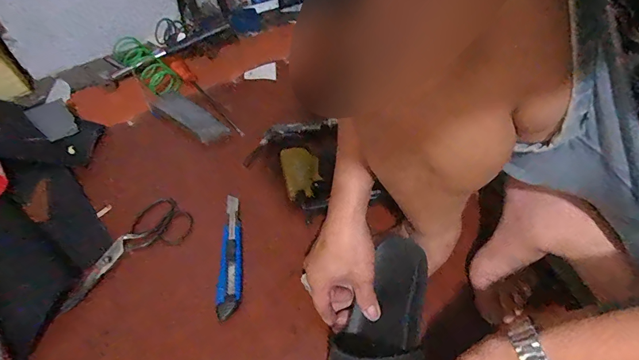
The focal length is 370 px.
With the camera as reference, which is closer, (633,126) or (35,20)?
(633,126)

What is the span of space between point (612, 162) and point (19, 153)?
29.29 inches

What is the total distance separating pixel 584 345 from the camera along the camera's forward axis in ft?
0.98

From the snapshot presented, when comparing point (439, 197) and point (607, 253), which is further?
point (607, 253)

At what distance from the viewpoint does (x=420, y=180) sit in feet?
1.06

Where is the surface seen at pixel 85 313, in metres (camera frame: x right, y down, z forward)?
(-0.295, 0.168, 0.471)

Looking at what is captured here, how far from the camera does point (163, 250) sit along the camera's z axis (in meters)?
0.53

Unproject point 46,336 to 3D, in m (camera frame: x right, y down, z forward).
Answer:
(-0.330, 0.189, 0.450)

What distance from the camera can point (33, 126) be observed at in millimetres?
600

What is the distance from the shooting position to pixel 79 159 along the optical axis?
603mm

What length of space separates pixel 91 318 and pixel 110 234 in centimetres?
11.9

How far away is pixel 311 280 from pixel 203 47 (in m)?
0.57

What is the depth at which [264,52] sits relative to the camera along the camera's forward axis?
0.82 m

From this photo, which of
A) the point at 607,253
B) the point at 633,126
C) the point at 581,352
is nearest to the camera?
the point at 633,126

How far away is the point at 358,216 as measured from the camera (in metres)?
0.41

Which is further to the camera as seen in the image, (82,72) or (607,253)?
(82,72)

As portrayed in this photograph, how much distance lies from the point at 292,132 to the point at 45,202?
1.255 ft

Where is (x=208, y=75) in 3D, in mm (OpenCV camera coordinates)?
(-219, -207, 740)

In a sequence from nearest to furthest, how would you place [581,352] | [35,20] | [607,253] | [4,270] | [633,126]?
[633,126], [581,352], [607,253], [4,270], [35,20]

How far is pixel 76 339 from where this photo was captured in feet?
1.49

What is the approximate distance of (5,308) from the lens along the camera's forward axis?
456 mm

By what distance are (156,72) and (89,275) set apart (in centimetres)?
38.5
